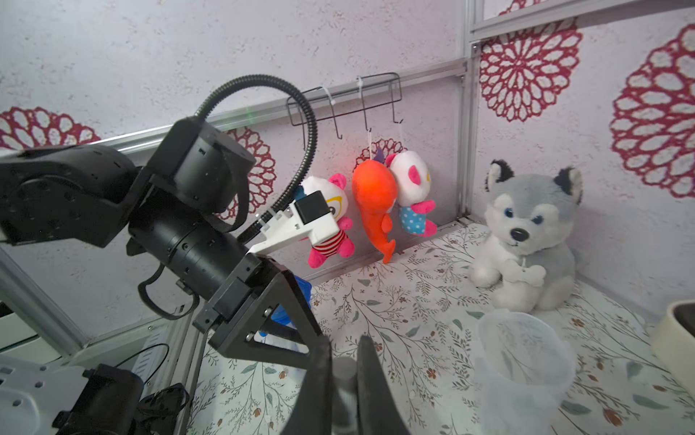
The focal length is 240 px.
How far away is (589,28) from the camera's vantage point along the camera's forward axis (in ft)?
1.220

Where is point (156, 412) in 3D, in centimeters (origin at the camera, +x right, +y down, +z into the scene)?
(-27.9, 27.5, 35.9)

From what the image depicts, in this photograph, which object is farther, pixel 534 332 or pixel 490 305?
pixel 490 305

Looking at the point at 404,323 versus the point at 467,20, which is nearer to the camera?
the point at 404,323

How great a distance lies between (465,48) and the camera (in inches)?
21.77

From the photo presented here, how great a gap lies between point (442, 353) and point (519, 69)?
20.62 inches

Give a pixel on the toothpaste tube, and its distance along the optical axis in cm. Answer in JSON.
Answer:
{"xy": [344, 371], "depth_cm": 7.9}

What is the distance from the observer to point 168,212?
0.671 ft

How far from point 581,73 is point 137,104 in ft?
2.493

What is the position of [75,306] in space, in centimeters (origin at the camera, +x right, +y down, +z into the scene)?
(-59.3, 19.3, 53.3)

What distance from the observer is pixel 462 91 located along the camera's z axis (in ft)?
1.961

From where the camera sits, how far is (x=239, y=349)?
17.5 centimetres

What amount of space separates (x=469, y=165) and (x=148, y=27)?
29.18 inches

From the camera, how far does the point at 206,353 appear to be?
1.562 feet

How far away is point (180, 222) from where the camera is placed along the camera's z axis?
20.5 centimetres

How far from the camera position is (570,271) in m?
0.396

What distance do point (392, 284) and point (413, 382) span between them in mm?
193

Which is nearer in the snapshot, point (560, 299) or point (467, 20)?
point (560, 299)

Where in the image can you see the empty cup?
(522, 361)
